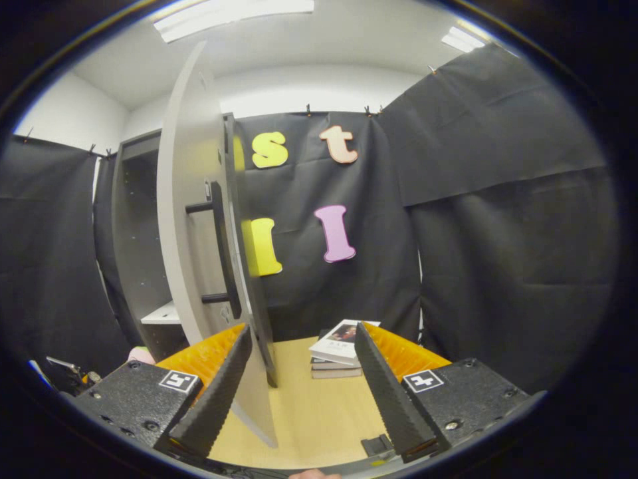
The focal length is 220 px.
**Question:** Which sits in front relative to the camera, the open cabinet door seen at (x=187, y=219) or point (x=131, y=204)?
**Answer:** the open cabinet door seen at (x=187, y=219)

**Question:** Please tell me the depth of point (x=170, y=182) as seen from the camera. (in mm)
**Answer:** approximately 122 millimeters

**Question:** The open cabinet door seen at (x=187, y=219) from point (x=125, y=224), distance, in mm?
**Answer:** approximately 462 millimeters

